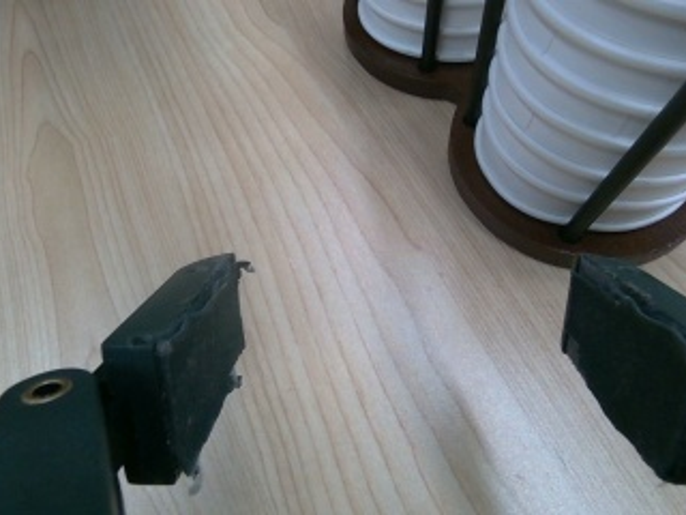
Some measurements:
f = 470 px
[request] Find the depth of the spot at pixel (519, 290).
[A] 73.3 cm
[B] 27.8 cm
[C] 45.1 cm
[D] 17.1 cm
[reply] [D]
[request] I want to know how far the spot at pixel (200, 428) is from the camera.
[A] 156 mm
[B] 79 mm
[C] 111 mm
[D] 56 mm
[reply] [B]
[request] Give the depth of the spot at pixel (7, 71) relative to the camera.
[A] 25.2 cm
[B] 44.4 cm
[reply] [A]
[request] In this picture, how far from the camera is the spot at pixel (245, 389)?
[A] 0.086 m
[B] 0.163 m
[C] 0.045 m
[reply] [B]
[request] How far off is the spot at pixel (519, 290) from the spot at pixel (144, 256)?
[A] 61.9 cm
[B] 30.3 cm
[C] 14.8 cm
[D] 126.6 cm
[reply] [C]
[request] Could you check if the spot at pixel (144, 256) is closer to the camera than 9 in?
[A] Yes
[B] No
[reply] [A]
